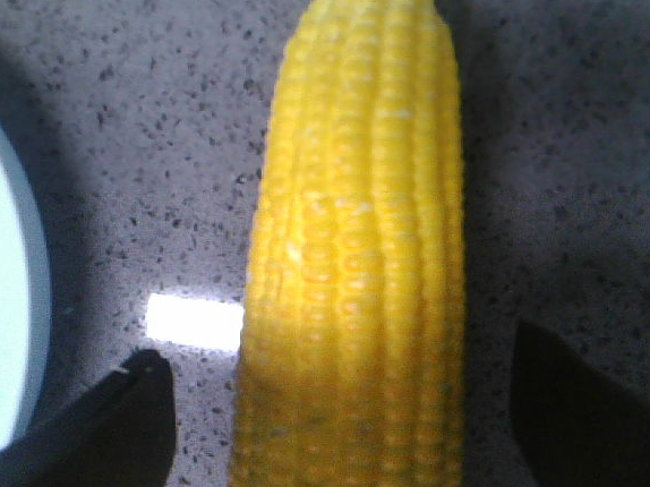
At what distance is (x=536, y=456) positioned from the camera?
0.366 ft

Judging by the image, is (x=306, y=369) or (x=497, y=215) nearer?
(x=306, y=369)

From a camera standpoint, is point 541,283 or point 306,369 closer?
point 306,369

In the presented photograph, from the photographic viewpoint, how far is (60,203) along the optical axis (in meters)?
0.168

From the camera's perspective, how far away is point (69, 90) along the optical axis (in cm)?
16.7

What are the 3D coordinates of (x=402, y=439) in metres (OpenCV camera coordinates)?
(0.014, 0.037, 0.105)

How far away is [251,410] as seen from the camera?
11.3cm

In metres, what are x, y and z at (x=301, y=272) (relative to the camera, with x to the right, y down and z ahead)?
(-0.004, 0.006, 0.108)

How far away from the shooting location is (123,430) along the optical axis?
0.320 feet

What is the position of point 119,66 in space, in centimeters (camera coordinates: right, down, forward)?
(-6.0, -5.2, 16.3)

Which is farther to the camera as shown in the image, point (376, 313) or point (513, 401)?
point (513, 401)

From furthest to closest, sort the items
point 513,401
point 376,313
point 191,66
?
point 191,66, point 513,401, point 376,313

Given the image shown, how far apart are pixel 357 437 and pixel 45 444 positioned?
5.2 centimetres

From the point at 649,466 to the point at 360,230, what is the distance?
58 millimetres

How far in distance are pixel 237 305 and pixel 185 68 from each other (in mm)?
69

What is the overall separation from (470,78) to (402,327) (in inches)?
2.90

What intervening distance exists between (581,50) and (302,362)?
103mm

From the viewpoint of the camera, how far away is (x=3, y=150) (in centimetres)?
15.2

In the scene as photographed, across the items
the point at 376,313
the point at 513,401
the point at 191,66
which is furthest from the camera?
the point at 191,66

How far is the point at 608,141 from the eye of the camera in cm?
13.7

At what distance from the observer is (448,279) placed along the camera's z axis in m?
0.113

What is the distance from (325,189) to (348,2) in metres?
0.040

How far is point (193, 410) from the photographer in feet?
0.524
